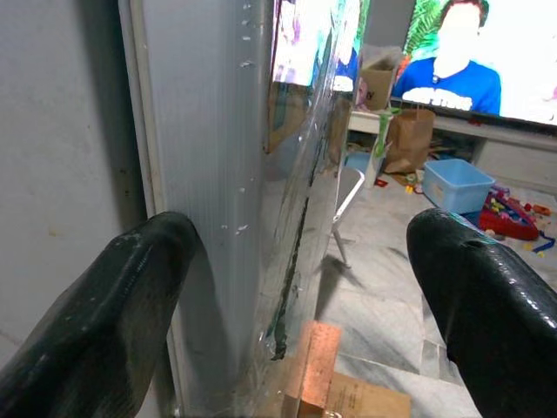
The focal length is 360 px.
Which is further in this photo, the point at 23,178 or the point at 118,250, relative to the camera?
the point at 23,178

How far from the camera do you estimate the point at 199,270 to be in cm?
10.1

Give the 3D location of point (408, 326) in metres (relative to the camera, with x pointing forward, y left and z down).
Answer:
(1.115, -0.409, 0.370)

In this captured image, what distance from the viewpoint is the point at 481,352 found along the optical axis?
0.068 m

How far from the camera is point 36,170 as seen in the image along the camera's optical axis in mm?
97

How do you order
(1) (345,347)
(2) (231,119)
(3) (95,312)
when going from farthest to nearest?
(1) (345,347) > (2) (231,119) > (3) (95,312)

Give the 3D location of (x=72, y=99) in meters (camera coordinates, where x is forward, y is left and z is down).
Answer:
(0.085, 0.050, -0.026)

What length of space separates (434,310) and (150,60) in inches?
3.51

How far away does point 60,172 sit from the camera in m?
0.095

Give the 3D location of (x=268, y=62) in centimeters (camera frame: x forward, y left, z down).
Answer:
(8.2, 0.3, -3.4)

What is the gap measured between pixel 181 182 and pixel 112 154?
0.064ft

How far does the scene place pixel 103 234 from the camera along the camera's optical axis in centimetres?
10.3

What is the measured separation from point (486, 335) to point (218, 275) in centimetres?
6.7

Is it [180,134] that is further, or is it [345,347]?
[345,347]

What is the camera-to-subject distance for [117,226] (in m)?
0.101

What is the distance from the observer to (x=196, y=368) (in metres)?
0.122

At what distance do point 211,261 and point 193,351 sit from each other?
3.9cm

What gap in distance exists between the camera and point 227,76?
7.8 cm

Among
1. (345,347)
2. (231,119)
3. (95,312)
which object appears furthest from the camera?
(345,347)

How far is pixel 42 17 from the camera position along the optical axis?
0.252 feet

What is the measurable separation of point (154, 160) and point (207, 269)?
1.31 inches

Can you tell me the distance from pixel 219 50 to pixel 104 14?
2.8cm
